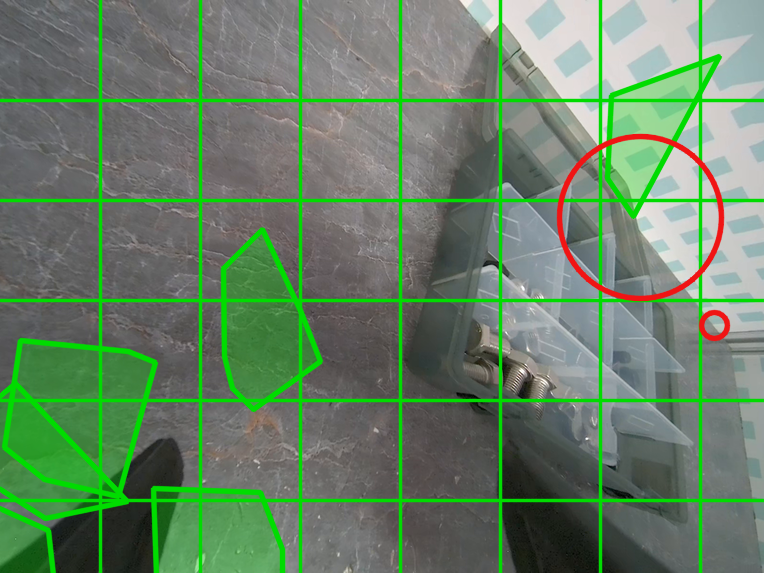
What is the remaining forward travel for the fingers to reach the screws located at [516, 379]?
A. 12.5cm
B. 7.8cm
A. 12.5cm
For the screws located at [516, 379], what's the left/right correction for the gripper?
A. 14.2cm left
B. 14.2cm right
B. 14.2cm right
